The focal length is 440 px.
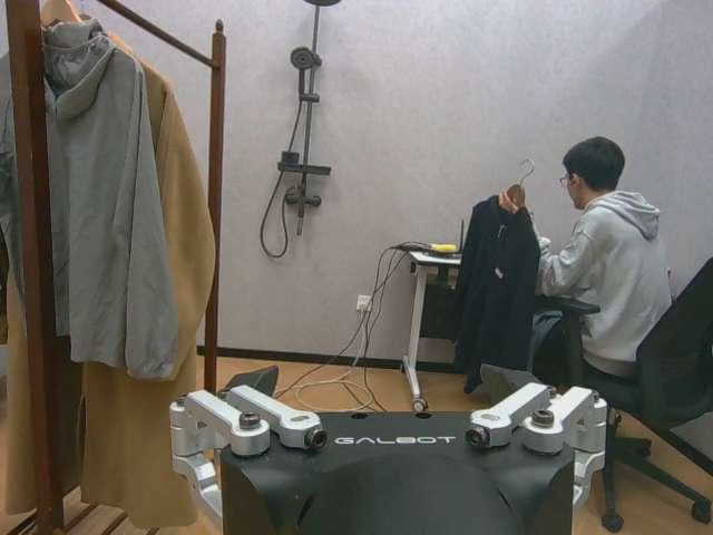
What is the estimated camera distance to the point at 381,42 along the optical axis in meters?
2.28

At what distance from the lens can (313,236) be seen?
2451mm

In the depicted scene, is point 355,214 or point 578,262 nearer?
point 578,262

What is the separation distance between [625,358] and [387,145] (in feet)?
5.03

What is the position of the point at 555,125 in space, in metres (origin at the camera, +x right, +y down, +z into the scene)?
(1.077, -0.812, 2.385)

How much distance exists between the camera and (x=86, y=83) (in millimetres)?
855

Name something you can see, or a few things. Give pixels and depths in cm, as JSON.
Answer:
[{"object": "garment", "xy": [496, 290], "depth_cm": 153.9}]

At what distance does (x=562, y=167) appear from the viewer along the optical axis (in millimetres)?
2415

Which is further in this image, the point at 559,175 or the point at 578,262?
the point at 559,175

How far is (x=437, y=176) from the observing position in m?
2.42

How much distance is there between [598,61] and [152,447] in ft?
8.83

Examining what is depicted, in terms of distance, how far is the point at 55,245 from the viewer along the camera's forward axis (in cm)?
100.3

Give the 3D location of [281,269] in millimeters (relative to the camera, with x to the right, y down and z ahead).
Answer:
(-434, -26, 2477)

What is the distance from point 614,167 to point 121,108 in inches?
60.68

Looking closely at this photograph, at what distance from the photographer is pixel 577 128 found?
2391 mm

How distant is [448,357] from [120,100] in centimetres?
213.0

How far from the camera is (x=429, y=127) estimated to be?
2366 millimetres

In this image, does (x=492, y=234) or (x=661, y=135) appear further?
(x=661, y=135)
